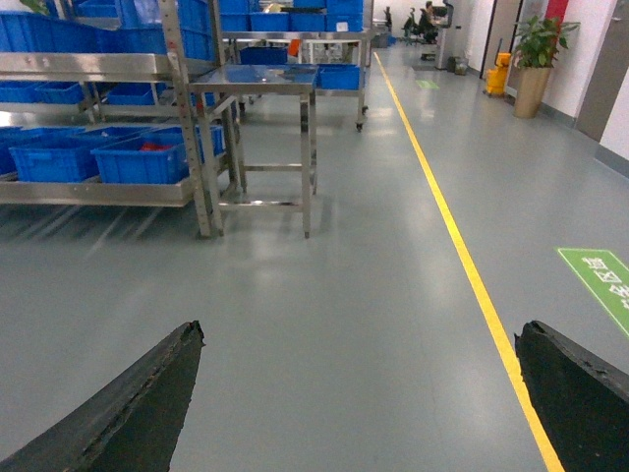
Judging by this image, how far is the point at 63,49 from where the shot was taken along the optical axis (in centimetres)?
173.3

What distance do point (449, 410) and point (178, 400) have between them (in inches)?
51.55

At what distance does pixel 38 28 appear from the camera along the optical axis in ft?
5.230

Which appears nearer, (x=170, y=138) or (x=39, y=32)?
(x=39, y=32)

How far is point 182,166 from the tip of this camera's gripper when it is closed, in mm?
2023

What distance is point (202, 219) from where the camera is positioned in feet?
6.695

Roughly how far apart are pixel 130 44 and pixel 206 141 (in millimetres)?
650

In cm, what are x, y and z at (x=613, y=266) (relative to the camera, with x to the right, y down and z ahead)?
(141.9, 11.0, 191.1)

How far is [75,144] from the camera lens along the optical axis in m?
2.200

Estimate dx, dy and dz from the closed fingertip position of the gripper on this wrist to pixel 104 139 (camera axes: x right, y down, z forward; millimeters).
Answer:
(-1221, -613, 2105)

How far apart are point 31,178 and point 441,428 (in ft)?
6.815

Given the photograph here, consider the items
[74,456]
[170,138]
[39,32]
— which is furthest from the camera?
[170,138]

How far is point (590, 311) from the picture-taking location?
1632 millimetres

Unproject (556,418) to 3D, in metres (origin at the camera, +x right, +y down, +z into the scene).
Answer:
(0.052, 0.038, 0.087)

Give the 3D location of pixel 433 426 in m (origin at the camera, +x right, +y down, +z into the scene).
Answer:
(0.336, 0.544, 1.178)

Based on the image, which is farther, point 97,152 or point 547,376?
point 97,152

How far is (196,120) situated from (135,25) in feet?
1.847

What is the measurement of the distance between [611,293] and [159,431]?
83.37 inches

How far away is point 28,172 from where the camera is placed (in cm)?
187.9

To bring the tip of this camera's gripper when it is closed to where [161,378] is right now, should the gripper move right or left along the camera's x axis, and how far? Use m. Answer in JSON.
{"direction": "left", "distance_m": 0.040}

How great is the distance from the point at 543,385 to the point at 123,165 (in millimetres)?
1999

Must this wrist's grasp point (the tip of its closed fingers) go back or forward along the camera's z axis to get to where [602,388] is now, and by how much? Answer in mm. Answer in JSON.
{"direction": "back", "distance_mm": 25}

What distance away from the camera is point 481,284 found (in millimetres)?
1778

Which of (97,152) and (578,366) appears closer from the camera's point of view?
(578,366)

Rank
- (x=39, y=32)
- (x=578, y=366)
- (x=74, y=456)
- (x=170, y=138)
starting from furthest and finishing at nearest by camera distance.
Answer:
(x=170, y=138) → (x=39, y=32) → (x=578, y=366) → (x=74, y=456)

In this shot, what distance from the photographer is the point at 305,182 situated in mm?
1951

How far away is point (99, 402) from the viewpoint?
70mm
